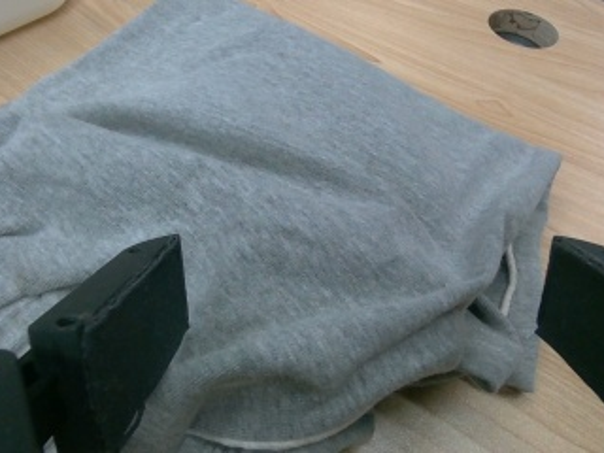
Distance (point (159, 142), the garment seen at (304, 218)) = 7.2cm
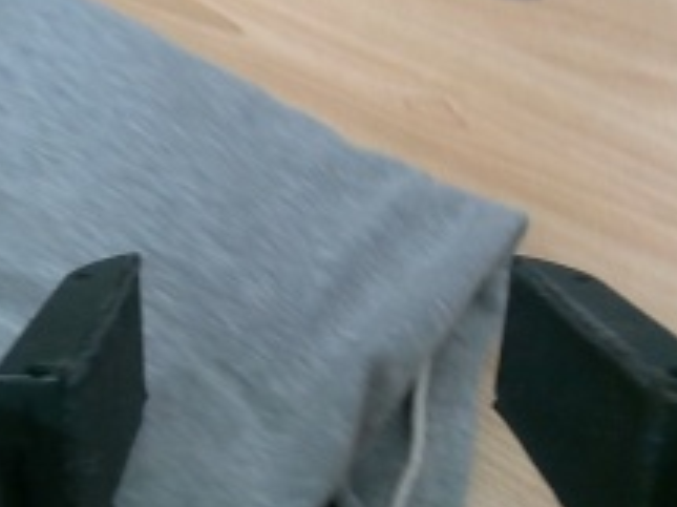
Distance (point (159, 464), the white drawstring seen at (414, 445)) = 6.4cm
